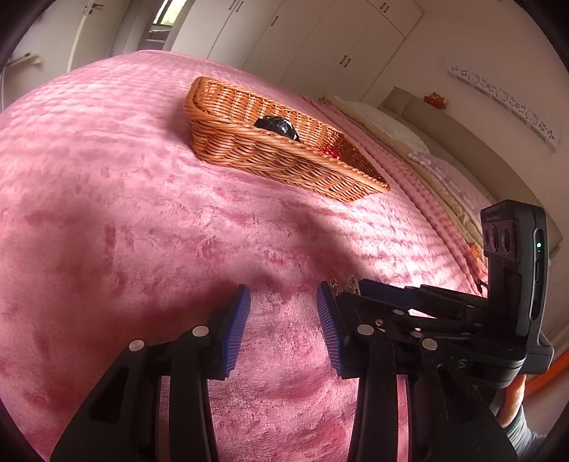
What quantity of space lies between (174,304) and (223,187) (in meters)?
0.122

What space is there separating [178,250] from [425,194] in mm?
931

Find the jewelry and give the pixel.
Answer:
[348,286]

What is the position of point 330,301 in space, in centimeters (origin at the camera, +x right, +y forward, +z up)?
(2.2, 10.1, -3.2)

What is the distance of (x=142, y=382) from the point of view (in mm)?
48

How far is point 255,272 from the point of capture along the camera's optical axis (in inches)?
5.76

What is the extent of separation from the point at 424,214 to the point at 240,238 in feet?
2.305

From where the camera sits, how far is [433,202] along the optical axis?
74.6 centimetres

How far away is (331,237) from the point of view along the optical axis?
0.225m

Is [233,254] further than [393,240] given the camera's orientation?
No

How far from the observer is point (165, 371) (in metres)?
0.061

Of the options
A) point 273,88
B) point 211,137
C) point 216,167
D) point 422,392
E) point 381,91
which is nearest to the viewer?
point 422,392

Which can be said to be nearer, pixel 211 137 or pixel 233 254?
pixel 233 254

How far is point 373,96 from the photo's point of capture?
1984 millimetres

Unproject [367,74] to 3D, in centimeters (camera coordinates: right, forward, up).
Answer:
(94.3, 185.8, 183.4)

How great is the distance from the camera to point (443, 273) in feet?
1.215

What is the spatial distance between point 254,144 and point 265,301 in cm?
13.7

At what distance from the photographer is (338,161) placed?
0.230 m
